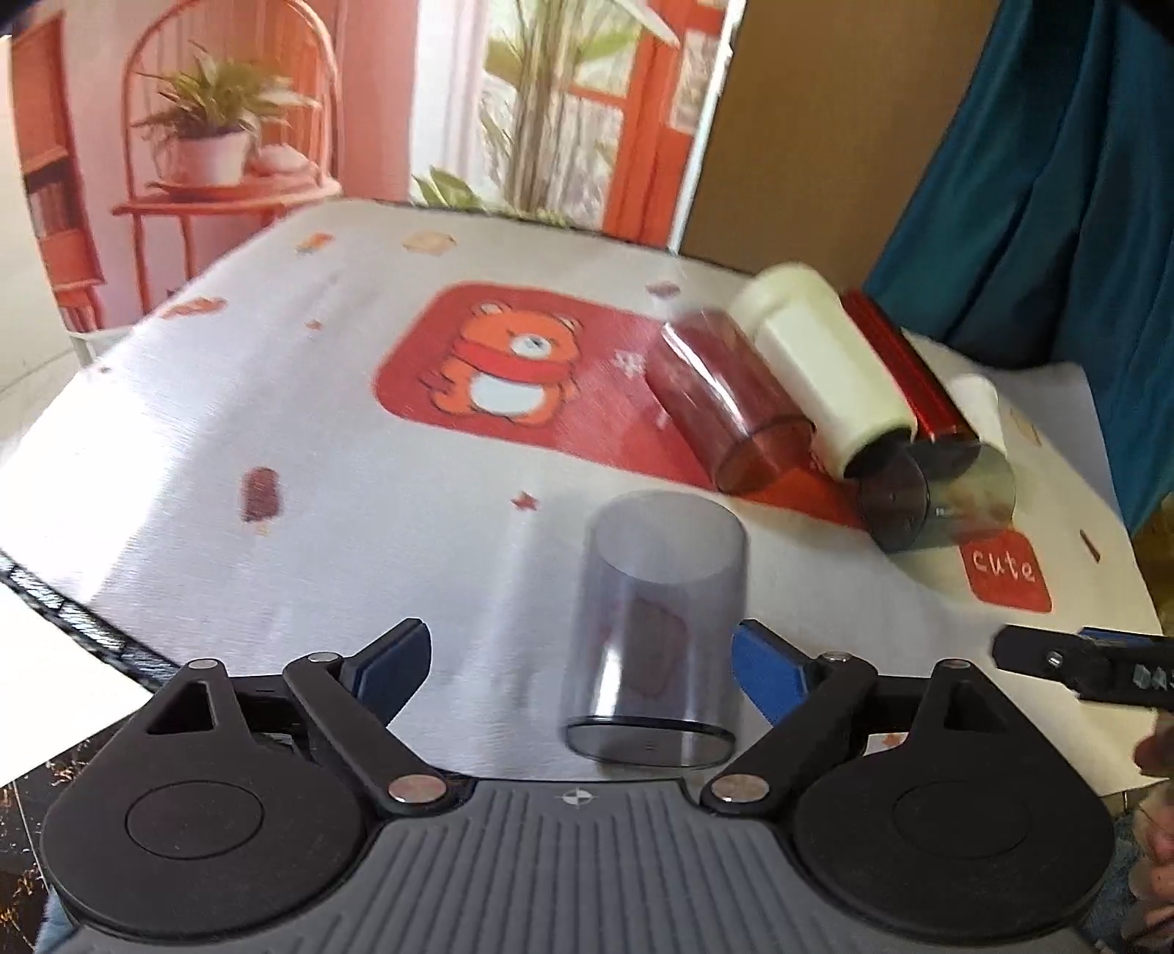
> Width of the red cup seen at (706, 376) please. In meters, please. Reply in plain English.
The width of the red cup seen at (706, 376) is 0.061 m.
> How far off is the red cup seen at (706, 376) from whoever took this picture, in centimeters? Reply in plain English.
Seen from the camera, the red cup seen at (706, 376) lies at a depth of 28.5 cm.
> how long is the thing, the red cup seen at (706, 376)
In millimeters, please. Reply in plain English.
The physical length of the red cup seen at (706, 376) comes to roughly 108 mm.
